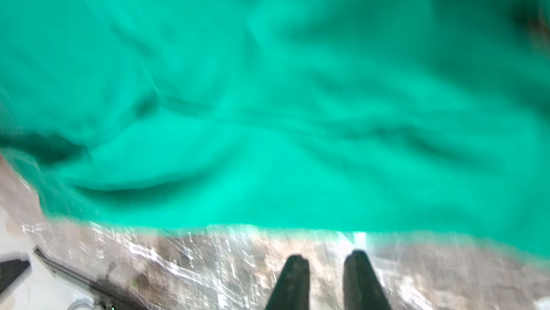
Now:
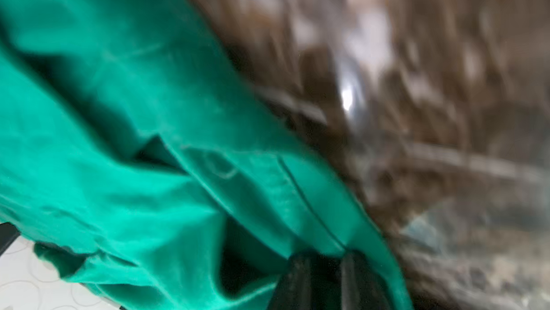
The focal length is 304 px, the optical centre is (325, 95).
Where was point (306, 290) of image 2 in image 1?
on the gripper
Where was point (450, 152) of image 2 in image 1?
out of view
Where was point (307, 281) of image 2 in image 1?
on the gripper
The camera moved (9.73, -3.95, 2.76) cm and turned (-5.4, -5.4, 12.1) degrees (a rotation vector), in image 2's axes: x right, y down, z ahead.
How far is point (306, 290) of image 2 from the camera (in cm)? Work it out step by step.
Match in image 1: it moves with the camera, so can't triangulate
Depth ≈ 7.5 cm
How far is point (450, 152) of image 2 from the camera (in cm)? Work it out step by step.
Match in image 1: out of view, so can't triangulate
Depth ≈ 5.6 cm
